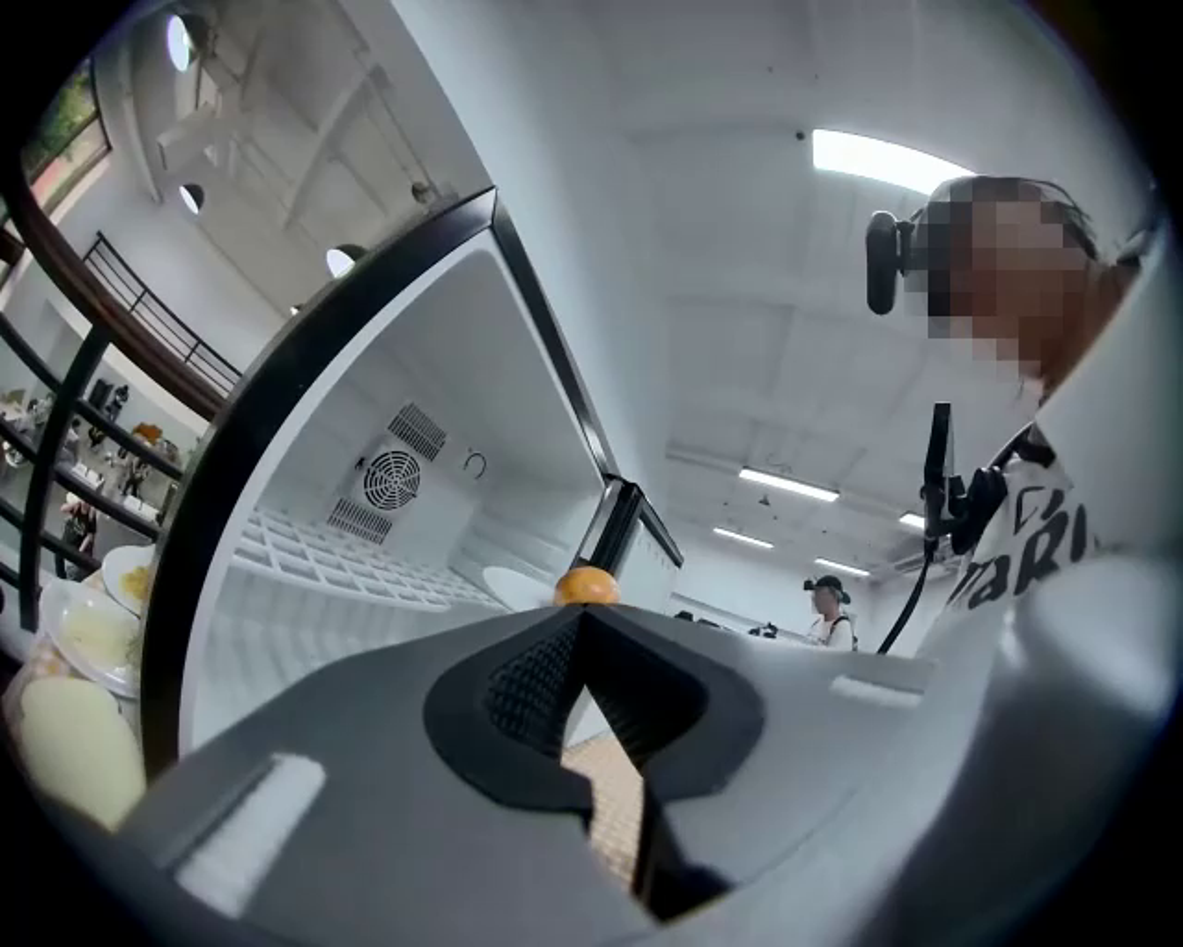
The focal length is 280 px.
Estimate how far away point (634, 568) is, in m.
0.477
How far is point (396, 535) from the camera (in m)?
0.338
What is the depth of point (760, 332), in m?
2.410
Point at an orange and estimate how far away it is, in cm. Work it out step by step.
Position in the image: (586, 589)
Edges: (557, 585), (618, 585)
Size in the image = 618 - 557 = 61 px
True size ≈ 6.6 cm
Depth = focal length * true size / size in the image = 280 * 6.6 / 61 = 30.3 cm
